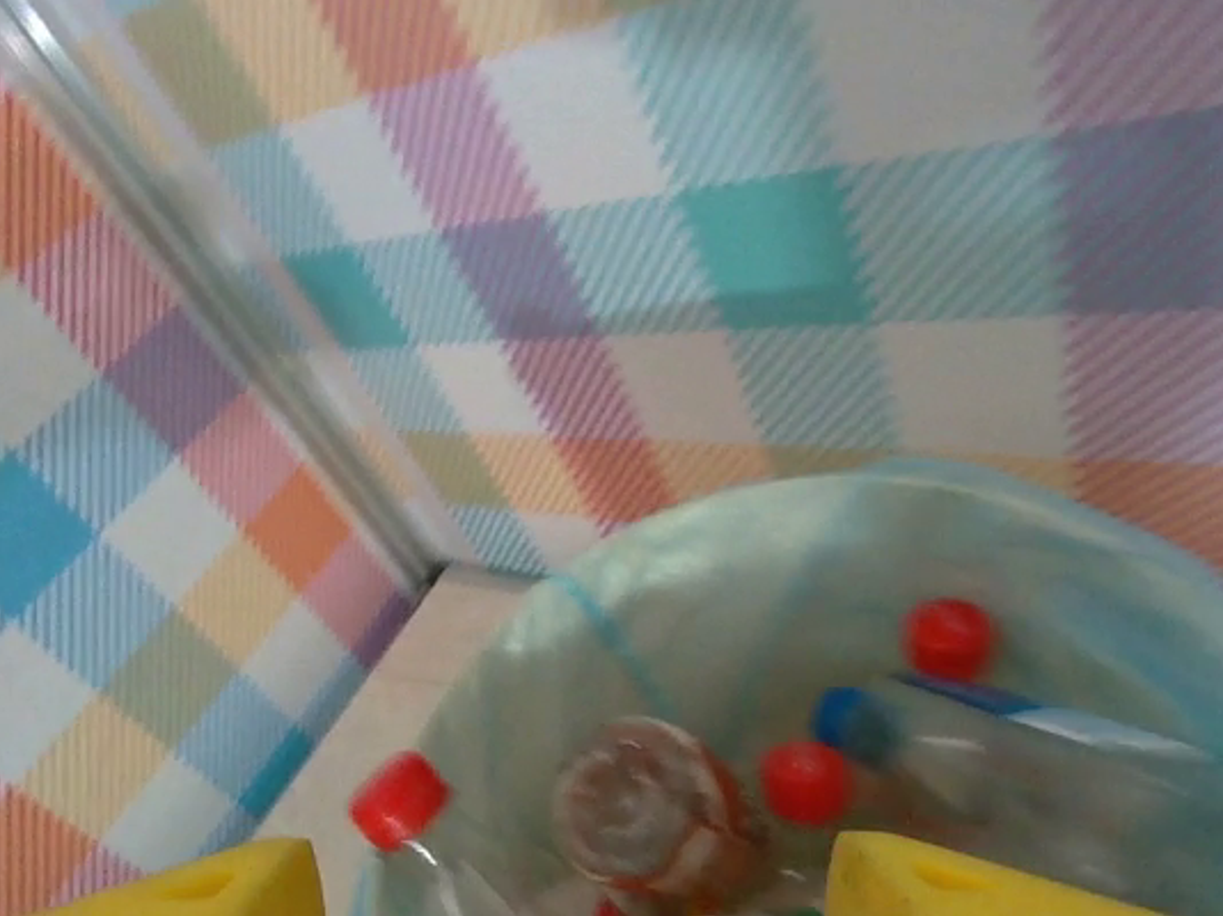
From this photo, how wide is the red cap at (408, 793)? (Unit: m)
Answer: 0.030 metres.
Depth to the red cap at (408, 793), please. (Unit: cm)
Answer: 28.4 centimetres.
